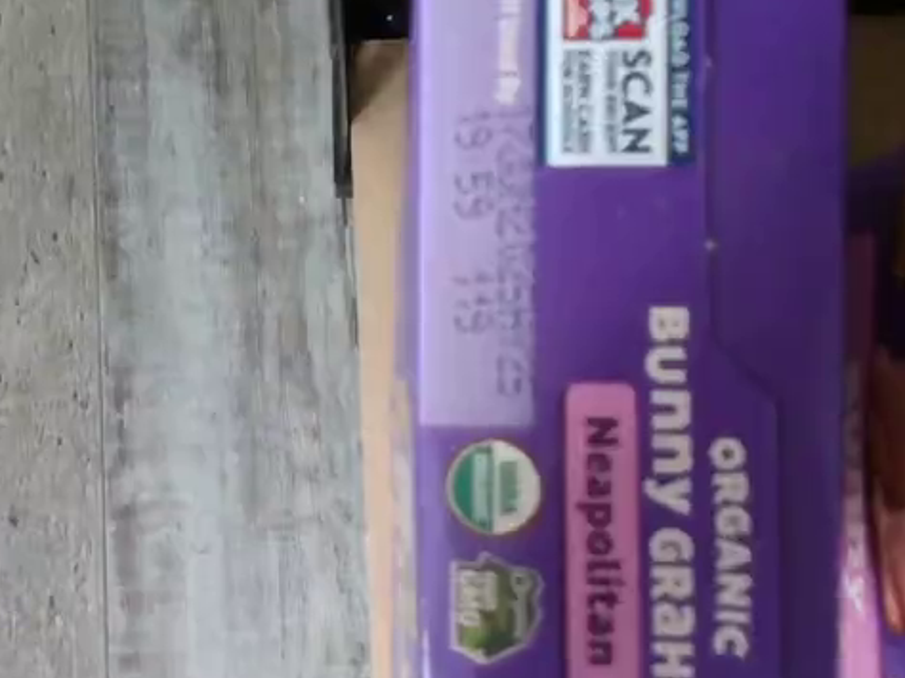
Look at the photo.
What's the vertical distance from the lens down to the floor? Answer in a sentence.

The camera is 15.7 in above the floor.

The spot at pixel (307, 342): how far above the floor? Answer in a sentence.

Relative to the floor, the height of the spot at pixel (307, 342) is 0.0 in.

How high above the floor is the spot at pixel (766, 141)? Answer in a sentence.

Measured up from the floor, the spot at pixel (766, 141) is at 10.9 in.

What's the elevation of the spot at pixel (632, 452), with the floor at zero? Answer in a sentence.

Relative to the floor, the height of the spot at pixel (632, 452) is 10.9 in.

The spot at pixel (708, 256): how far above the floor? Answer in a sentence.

Relative to the floor, the height of the spot at pixel (708, 256) is 10.9 in.

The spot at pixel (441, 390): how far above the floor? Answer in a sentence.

Relative to the floor, the height of the spot at pixel (441, 390) is 10.8 in.

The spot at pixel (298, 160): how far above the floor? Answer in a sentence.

Relative to the floor, the height of the spot at pixel (298, 160) is 0.0 in.

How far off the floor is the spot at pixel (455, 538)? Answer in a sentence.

Measured up from the floor, the spot at pixel (455, 538) is at 10.8 in.

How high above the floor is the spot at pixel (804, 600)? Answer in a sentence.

The spot at pixel (804, 600) is 10.8 in above the floor.

